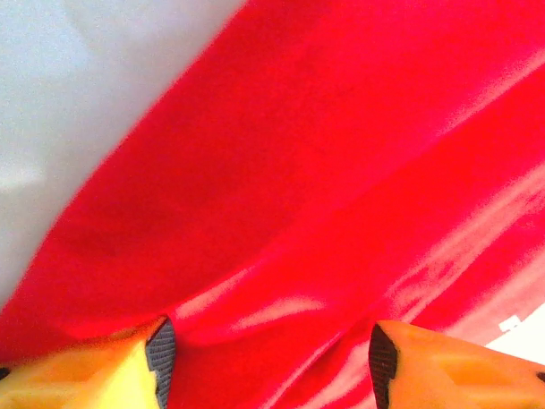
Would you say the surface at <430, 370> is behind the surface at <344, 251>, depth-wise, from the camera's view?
no
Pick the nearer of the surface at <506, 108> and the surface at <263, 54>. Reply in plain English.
The surface at <263, 54>, I think.
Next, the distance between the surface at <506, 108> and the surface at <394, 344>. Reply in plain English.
Best guess: 6.8 cm.
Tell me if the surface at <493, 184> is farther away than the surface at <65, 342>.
yes
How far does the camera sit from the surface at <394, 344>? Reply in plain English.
The surface at <394, 344> sits about 7.8 cm away.
